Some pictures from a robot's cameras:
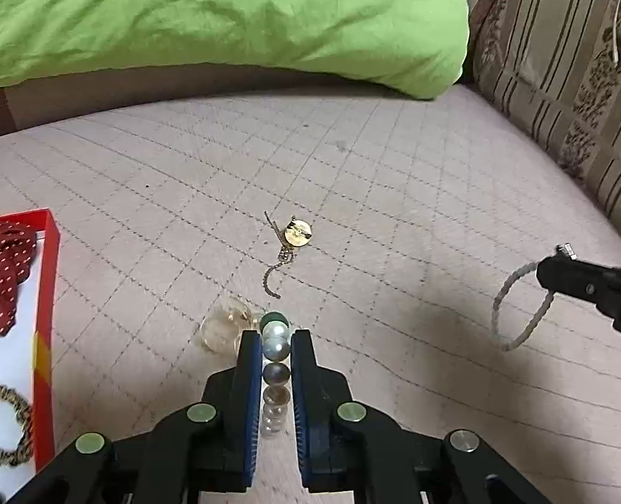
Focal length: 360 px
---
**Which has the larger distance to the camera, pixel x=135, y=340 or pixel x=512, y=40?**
Pixel x=512, y=40 lies farther out.

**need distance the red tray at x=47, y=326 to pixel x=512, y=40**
It's about 72.2 centimeters.

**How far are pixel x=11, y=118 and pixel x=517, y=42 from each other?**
That's roughly 79.1 centimeters.

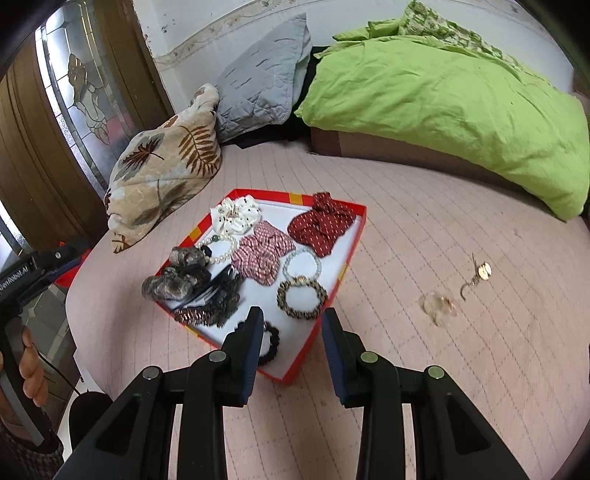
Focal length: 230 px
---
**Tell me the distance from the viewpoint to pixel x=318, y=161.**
Pixel x=318, y=161 sits about 51.9 centimeters away.

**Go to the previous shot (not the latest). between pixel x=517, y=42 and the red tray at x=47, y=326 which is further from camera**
I'd go with pixel x=517, y=42.

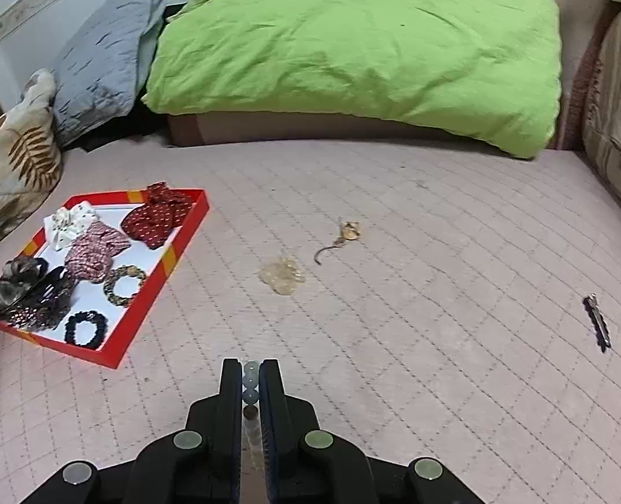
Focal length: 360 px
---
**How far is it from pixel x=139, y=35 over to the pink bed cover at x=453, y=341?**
Roughly 74.6 centimeters.

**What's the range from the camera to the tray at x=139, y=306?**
I'd say 32.0 centimeters.

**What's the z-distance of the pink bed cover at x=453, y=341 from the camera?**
It's 28.4 centimeters away.

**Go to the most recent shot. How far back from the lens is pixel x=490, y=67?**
Looks like 42.6 centimeters.

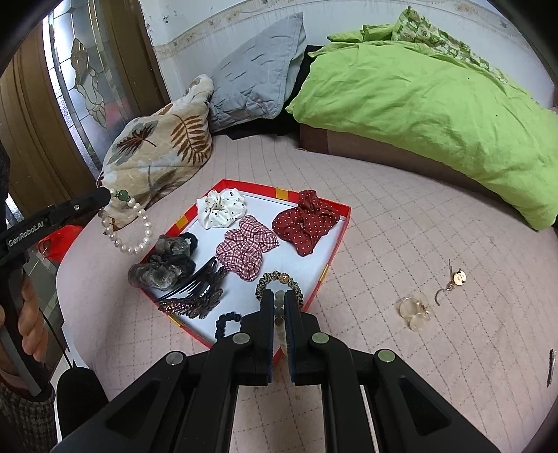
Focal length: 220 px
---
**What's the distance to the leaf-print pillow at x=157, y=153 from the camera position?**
Around 43.5 centimeters.

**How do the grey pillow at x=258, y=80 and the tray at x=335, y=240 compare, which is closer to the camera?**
The tray is closer to the camera.

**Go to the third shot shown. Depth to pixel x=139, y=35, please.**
56.6 centimeters, roughly.

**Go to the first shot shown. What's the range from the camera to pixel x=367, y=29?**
It's 37.0 centimeters away.

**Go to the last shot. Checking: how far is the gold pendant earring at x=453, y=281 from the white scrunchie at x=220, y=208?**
Roughly 38.9 centimeters in a straight line.

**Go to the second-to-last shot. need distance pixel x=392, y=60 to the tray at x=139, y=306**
It's about 46.5 centimeters.

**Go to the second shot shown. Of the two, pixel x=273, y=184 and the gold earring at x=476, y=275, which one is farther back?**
Pixel x=273, y=184, it's more distant.

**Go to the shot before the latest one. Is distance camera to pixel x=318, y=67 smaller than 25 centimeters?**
no

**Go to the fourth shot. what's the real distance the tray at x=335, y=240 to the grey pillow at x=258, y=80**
44.0 centimeters or so.

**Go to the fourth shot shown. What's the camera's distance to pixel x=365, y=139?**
It's 43.3 centimeters away.

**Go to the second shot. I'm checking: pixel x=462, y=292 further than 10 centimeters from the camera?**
yes

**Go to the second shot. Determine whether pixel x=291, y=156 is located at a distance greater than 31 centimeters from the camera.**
yes

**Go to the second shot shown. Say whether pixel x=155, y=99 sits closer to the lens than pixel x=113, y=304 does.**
no

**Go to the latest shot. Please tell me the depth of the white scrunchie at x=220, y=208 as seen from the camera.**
I'd say 36.0 centimeters.

